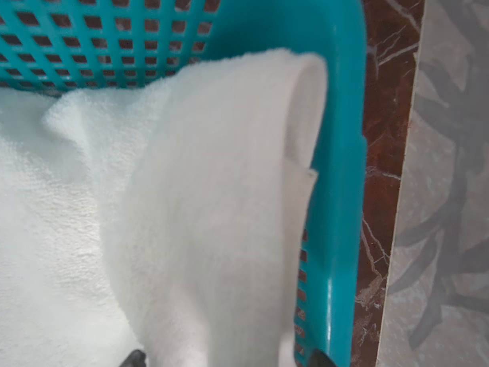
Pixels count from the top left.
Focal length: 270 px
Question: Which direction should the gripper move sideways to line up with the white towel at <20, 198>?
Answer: Left.

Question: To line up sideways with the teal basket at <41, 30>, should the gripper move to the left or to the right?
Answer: Left.

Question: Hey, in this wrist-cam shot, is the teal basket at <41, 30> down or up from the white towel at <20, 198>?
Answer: Up.

